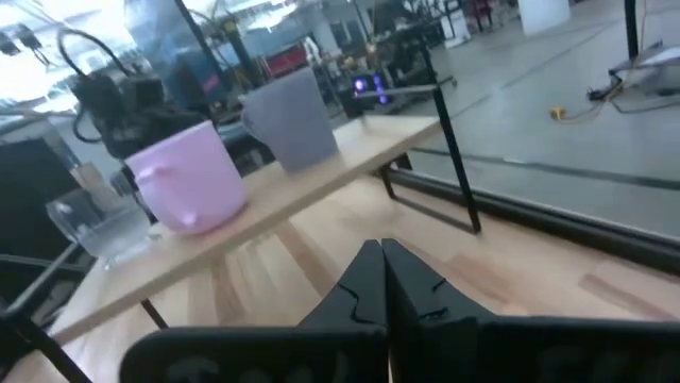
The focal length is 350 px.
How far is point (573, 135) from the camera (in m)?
2.26
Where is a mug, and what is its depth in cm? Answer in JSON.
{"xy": [189, 182], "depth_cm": 31.3}
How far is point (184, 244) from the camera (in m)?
0.33
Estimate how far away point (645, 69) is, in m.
2.29
